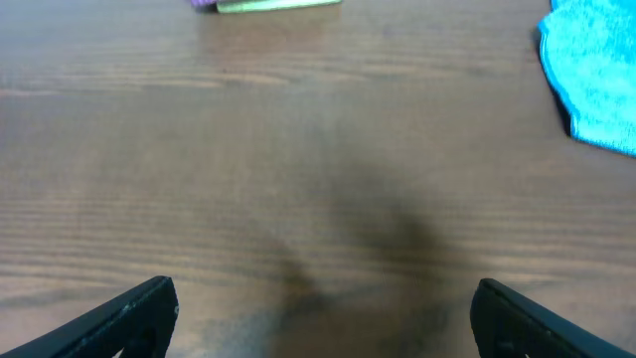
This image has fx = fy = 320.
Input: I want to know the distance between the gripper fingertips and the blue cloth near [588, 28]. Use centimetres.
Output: That's about 35cm.
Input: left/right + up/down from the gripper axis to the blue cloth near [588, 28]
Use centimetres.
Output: Move 24cm to the right and 7cm up.
